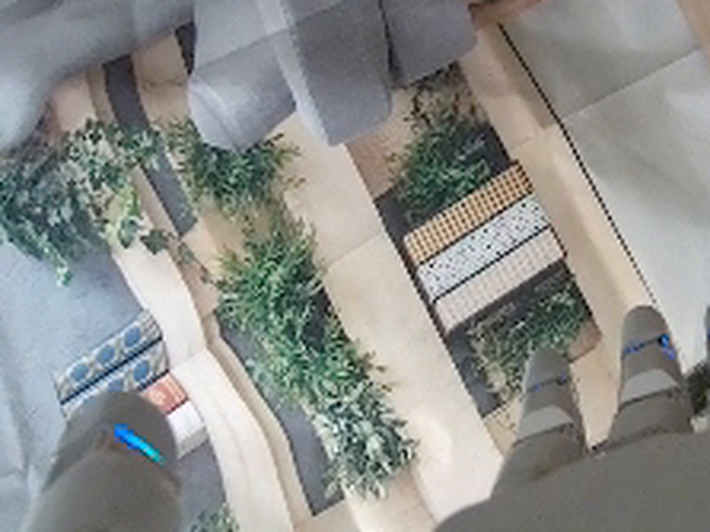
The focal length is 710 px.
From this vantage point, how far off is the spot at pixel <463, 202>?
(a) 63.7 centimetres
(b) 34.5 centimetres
(a) 63.7 centimetres
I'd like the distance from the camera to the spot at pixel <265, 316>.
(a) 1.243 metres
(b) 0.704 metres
(b) 0.704 metres
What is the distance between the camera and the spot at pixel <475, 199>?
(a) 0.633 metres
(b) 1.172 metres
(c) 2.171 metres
(a) 0.633 metres
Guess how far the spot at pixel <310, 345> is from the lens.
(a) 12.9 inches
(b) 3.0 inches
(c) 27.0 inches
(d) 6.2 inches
(c) 27.0 inches
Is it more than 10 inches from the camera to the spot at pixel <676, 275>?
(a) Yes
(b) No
(a) Yes
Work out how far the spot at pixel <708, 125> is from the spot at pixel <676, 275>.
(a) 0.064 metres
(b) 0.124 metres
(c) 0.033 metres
(b) 0.124 metres
